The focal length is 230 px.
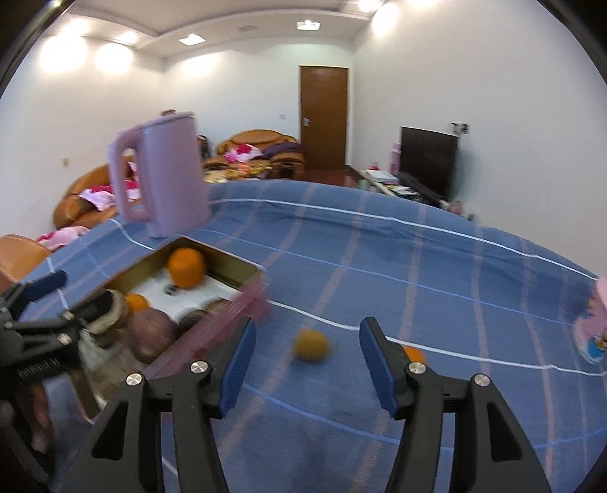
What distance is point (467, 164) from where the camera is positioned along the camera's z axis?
1.151 m

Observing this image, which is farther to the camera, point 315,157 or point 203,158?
point 315,157

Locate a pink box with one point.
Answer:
(592,326)

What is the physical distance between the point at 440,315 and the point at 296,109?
428.9 cm

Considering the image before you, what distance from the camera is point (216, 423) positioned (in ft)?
0.417

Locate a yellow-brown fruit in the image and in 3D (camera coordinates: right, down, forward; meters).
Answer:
[311,345], at (0.004, 0.065, 0.171)

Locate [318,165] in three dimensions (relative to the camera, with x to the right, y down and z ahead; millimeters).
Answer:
(223, -1790, 4104)

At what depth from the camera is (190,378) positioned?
0.064 metres

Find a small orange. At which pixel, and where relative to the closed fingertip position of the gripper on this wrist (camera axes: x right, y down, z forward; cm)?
(415, 355), offset (8.0, 3.4, 2.0)

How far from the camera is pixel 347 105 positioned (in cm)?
351.5

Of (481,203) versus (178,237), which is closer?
(178,237)

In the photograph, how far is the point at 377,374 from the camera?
7.9 cm

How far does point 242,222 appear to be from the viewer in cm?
38.8

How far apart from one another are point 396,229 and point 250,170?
1985 mm

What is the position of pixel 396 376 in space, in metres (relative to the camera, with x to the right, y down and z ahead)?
(0.030, 0.039, 0.067)

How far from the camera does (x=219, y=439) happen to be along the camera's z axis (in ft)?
0.383

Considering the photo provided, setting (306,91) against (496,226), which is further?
(306,91)

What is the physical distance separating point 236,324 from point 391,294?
0.165m

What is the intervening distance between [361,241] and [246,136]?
3856 millimetres

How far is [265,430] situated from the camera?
0.415ft
